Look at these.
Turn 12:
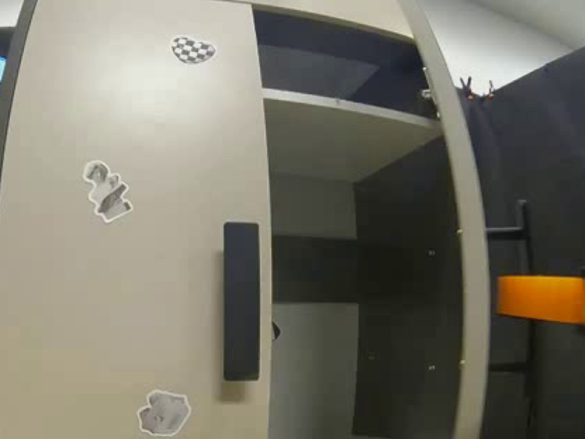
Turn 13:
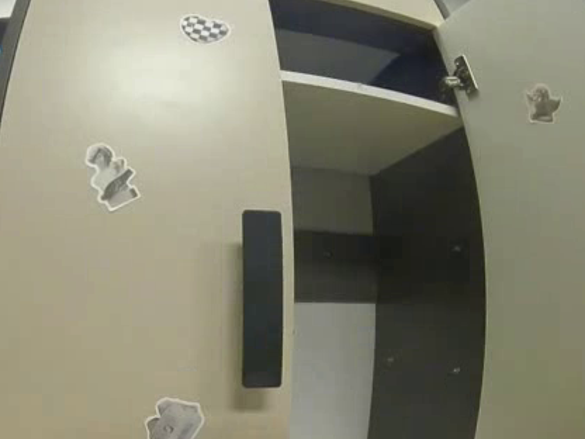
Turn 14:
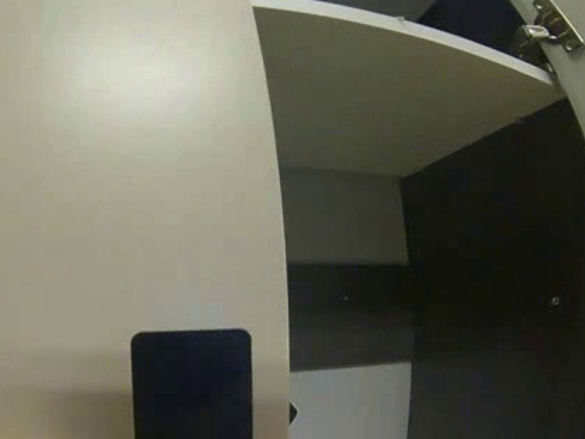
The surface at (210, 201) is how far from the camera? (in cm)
13.8 cm
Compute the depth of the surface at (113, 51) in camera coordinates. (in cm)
14.3 cm
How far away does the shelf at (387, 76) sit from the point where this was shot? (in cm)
27.6 cm
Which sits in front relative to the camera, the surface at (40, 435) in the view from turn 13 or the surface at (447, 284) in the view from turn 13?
the surface at (40, 435) in the view from turn 13
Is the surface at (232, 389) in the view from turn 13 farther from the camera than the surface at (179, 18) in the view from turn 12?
no
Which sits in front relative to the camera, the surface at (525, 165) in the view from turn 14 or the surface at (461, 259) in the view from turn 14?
the surface at (525, 165) in the view from turn 14
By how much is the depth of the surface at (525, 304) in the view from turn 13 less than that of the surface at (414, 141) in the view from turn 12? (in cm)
17.8 cm
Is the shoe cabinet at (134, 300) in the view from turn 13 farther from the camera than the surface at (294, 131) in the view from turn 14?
no
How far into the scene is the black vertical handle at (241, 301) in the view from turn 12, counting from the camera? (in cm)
33.8 cm
